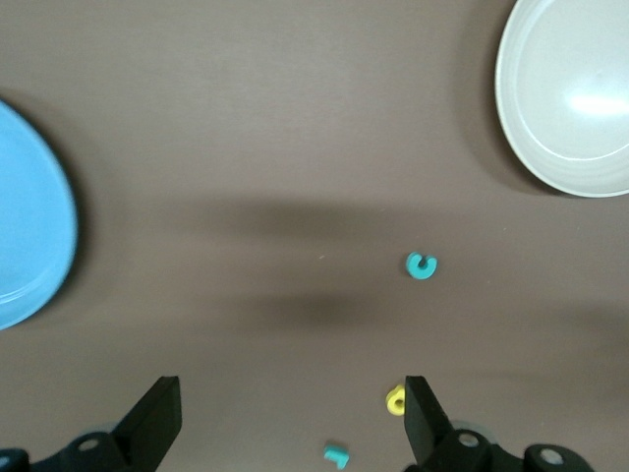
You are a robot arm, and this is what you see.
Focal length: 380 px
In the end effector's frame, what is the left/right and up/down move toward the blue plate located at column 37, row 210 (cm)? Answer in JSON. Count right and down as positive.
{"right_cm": -21, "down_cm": -7}
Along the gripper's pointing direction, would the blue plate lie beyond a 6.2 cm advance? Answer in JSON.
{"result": true}
